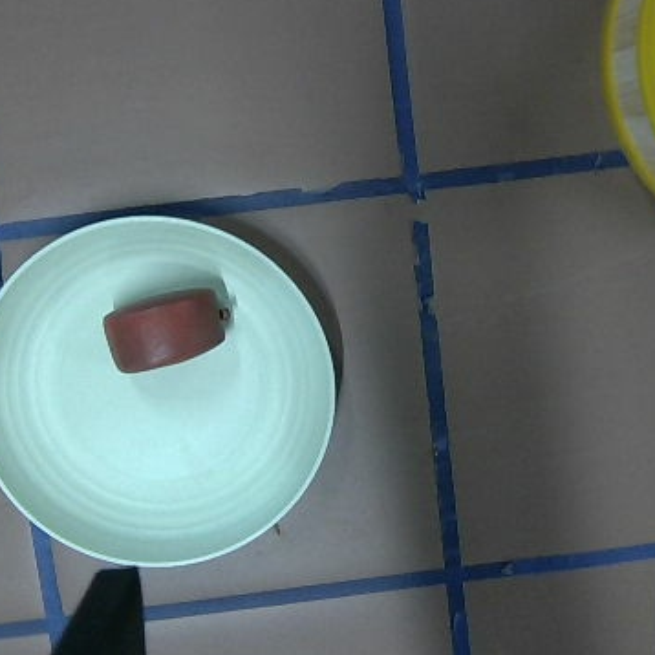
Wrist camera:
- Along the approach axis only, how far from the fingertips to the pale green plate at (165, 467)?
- 13.0 in.
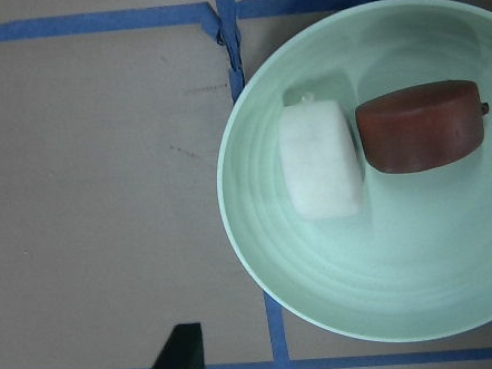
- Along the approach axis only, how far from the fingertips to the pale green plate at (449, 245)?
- 5.7 in.
